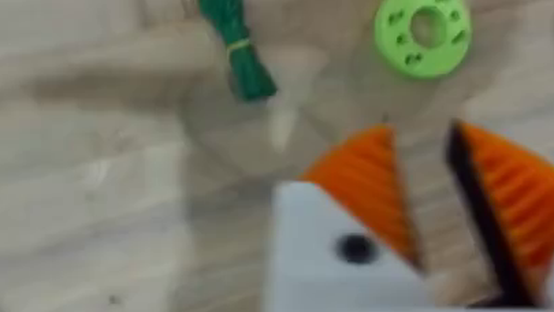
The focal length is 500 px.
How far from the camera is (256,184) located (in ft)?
1.452

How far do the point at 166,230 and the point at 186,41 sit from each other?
0.524 feet

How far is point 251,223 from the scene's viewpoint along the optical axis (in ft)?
1.451

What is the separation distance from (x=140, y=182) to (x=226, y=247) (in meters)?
0.092

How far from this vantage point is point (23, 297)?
395 millimetres

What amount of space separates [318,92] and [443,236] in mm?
194

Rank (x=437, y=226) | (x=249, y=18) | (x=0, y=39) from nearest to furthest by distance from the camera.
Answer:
1. (x=0, y=39)
2. (x=249, y=18)
3. (x=437, y=226)

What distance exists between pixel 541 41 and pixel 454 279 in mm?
268

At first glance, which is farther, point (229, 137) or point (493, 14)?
point (493, 14)

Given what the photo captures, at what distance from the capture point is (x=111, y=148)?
409mm

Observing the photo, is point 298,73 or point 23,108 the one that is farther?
point 298,73

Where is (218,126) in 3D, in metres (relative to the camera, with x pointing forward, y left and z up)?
(0.432, 0.050, 0.026)

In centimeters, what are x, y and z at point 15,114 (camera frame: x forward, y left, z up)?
(39.0, 19.9, 3.2)

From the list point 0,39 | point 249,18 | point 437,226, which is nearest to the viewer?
point 0,39

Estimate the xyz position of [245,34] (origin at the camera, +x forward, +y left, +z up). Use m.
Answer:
(0.420, 0.026, 0.103)

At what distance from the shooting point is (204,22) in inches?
16.74

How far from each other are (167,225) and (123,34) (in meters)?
0.161

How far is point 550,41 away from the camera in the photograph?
52.0cm

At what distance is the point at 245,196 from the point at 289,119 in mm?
79

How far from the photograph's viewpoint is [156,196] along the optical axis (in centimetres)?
42.1

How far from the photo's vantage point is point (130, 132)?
413mm

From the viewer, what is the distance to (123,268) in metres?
0.416

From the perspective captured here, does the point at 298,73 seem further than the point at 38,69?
Yes
